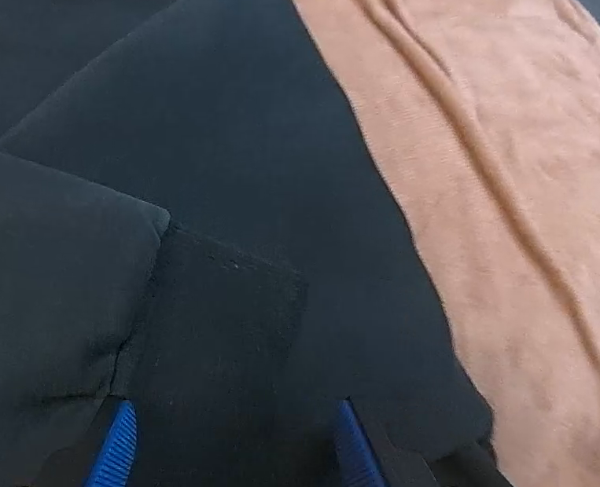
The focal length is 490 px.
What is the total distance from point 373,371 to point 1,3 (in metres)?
0.235

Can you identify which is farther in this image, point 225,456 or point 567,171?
point 567,171

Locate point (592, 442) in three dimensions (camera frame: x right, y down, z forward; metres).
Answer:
(0.135, 0.084, 0.174)

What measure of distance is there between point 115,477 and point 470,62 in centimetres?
27.0

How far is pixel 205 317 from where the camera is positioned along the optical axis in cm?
13.2

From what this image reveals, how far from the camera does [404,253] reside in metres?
0.170

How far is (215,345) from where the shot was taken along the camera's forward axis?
129mm

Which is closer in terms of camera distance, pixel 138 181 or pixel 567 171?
pixel 138 181

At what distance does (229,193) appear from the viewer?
0.156m

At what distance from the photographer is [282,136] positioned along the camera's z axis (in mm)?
174

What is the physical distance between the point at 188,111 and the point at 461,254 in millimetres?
119

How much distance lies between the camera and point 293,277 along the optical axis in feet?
0.489

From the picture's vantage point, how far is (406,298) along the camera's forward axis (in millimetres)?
161

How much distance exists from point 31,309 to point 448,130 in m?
0.195

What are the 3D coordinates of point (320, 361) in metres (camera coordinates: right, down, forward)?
(0.006, 0.034, 0.139)

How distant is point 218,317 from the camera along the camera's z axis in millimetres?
133

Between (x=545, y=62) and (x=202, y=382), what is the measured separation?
1.031 ft

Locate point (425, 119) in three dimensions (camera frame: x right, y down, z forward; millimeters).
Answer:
(61, -59, 223)

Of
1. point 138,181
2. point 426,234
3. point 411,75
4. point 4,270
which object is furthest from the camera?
point 411,75

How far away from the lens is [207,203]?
0.500ft

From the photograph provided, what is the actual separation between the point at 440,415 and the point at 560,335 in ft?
0.281

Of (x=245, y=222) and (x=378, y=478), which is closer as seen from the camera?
(x=378, y=478)

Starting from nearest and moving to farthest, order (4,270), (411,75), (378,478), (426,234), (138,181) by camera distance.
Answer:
1. (378,478)
2. (4,270)
3. (138,181)
4. (426,234)
5. (411,75)
